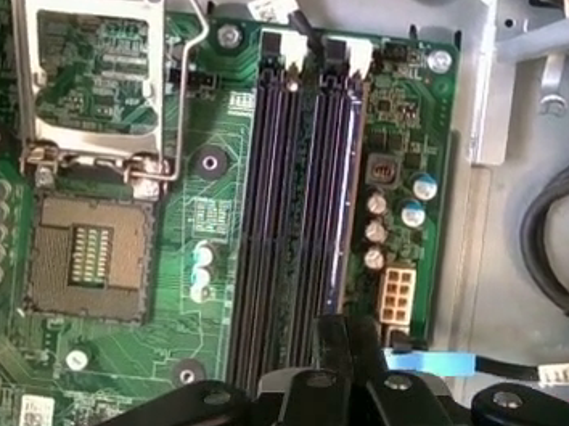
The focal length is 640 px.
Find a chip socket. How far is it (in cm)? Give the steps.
Position in the image: (92, 245)
Opposite edges: (35, 251), (150, 264)
Size in the image = √((150 - 35)² + (264 - 251)²) = 116 px
Real size ≈ 3.9 cm
Depth = focal length × real size / size in the image = 640 × 3.9 / 116 = 21.5 cm
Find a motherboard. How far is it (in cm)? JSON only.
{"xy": [77, 200], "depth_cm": 21.4}
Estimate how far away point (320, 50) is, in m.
0.210
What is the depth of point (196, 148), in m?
0.217
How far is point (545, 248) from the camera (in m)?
0.234
